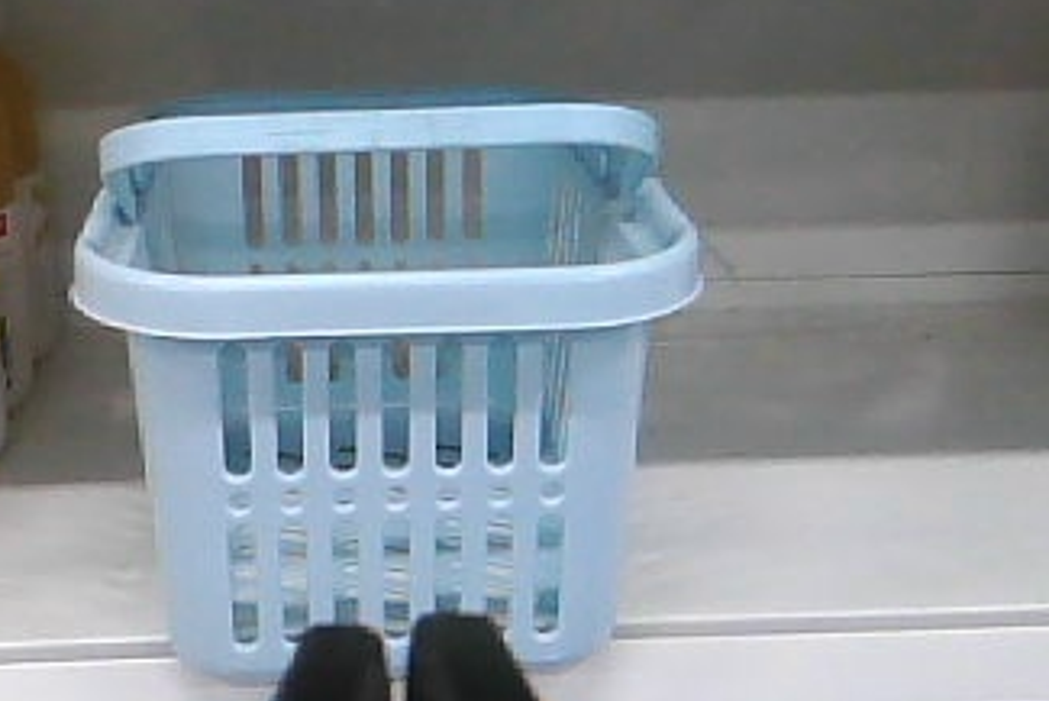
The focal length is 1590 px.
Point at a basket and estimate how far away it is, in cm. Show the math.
Pixel: (369, 289)
Edge pixels: (136, 400), (645, 373)
Apparent size = sqrt((645 - 136)**2 + (400 - 373)**2) = 510 px
Physical size ~ 15.9 cm
Distance = focal length * physical size / apparent size = 1590 * 15.9 / 510 = 49.6 cm
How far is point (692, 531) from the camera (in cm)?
64.6
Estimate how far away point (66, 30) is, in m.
0.83
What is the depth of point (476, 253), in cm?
71.6
